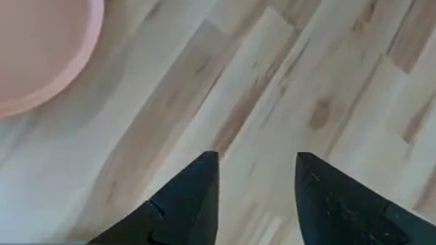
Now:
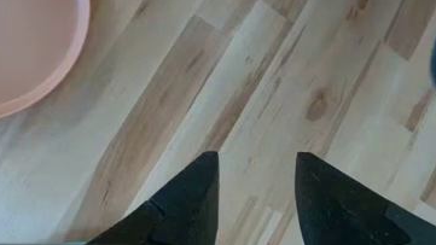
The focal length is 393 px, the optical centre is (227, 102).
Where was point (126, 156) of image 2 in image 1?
[132, 158]
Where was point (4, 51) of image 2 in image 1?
[14, 48]
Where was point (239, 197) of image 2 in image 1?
[241, 202]
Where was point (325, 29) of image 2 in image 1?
[331, 40]
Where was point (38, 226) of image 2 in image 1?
[41, 225]
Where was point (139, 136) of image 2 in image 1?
[145, 139]
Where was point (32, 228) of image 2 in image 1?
[35, 227]
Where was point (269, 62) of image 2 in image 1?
[276, 70]
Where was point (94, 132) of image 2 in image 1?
[101, 132]
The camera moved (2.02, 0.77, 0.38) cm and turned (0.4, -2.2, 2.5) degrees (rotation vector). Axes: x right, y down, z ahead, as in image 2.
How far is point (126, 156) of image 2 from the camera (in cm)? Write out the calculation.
Match in image 1: (132, 158)
Lens distortion: small
Corrected for the turn = (132, 158) rotated by (-0.4, 2.2, -2.5) degrees = (150, 164)
Disparity in x = 150 − 126 = 24 px
Pixels from centre = 150 − 227 = -77 px
Depth = (focal length × move right − pixels from centre × move ahead) ÷ disparity = (393 × 2.02 − (-77) × 0.38) ÷ 24 = (793.86 − (-29.26)) ÷ 24 = 823.12 ÷ 24 = 34.3 cm
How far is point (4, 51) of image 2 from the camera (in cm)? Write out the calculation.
Match in image 1: (14, 48)
Lens distortion: small
Corrected for the turn = (14, 48) rotated by (-0.4, 2.2, -2.5) degrees = (31, 61)
Disparity in x = 31 − 4 = 27 px
Pixels from centre = 31 − 227 = -196 px
Depth = (focal length × move right − pixels from centre × move ahead) ÷ disparity = (393 × 2.02 − (-196) × 0.38) ÷ 27 = (793.86 − (-74.48)) ÷ 27 = 868.34 ÷ 27 = 32.2 cm
